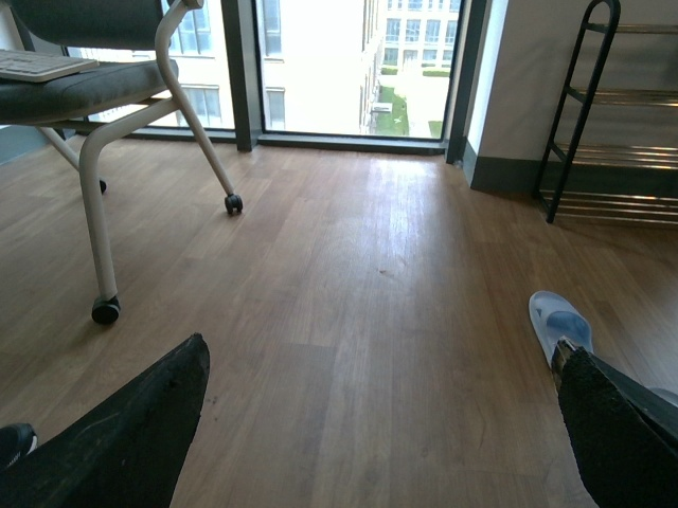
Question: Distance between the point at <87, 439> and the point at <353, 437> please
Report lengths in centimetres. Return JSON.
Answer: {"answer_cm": 61}

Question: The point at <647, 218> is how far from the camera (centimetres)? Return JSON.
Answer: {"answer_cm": 118}

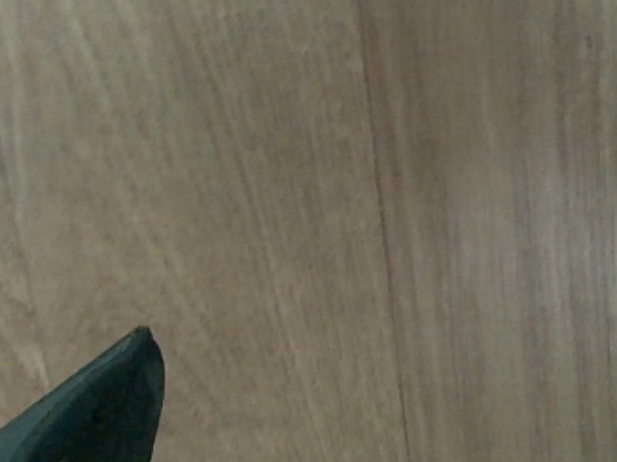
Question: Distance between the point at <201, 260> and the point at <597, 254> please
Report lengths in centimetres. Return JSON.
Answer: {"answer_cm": 11}

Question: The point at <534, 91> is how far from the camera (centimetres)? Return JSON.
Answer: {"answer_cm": 19}

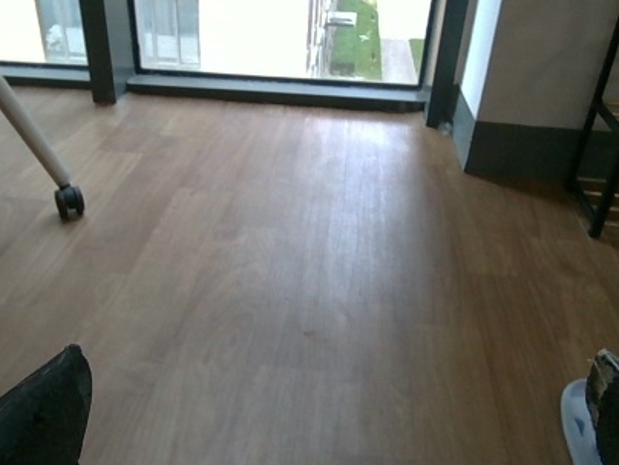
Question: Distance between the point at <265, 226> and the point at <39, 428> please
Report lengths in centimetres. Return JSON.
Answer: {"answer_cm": 97}

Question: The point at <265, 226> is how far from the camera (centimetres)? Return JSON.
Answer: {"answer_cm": 105}

